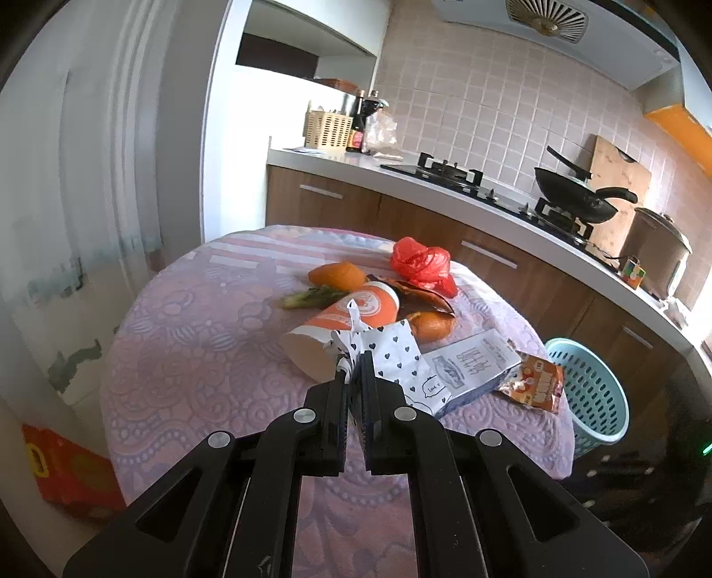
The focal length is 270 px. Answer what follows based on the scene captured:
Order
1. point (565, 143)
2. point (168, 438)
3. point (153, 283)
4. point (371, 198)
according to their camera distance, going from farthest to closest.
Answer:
point (565, 143)
point (371, 198)
point (153, 283)
point (168, 438)

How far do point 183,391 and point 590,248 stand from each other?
96.5 cm

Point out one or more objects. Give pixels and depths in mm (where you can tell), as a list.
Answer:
- orange paper cup [343, 325]
- black wok [574, 196]: 533 mm
- light blue laundry-style basket [592, 391]
- green stalk [312, 297]: 316 mm
- red plastic bag [421, 262]: 375 mm
- blue-white carton [472, 369]: 235 mm

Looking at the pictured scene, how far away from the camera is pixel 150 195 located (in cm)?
72.1

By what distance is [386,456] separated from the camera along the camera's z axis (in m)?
0.065

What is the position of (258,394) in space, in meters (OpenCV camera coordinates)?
(-0.083, 0.086, 0.213)

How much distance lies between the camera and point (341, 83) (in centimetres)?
89.5

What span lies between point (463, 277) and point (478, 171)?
0.512 meters

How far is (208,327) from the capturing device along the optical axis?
25.6cm

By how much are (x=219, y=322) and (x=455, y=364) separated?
0.799 ft

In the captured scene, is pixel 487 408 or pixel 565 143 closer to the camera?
pixel 487 408

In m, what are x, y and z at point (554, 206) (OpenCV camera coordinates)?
(0.631, -0.280, 0.672)

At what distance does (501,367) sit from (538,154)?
3.415 ft

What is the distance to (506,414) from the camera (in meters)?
0.244

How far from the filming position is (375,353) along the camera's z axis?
133 mm

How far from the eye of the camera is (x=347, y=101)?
90.9 cm

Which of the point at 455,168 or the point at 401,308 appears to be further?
the point at 455,168

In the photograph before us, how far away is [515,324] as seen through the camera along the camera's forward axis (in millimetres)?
394
